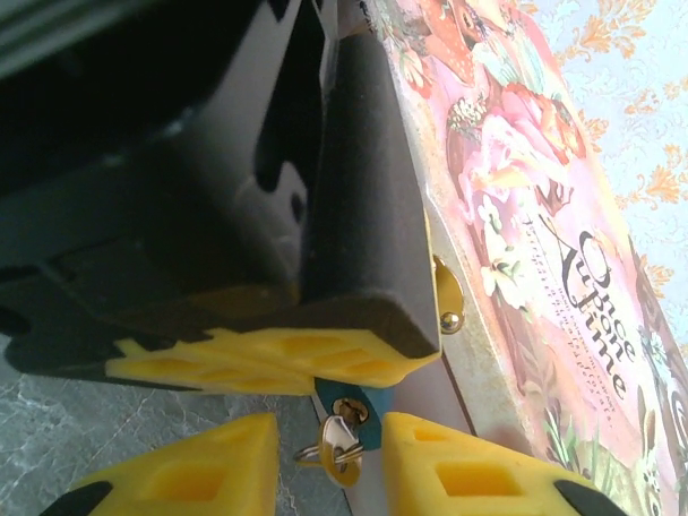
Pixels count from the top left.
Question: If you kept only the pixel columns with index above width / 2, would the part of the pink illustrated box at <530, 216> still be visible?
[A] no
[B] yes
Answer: B

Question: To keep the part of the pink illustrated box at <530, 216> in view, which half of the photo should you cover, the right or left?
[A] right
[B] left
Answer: B

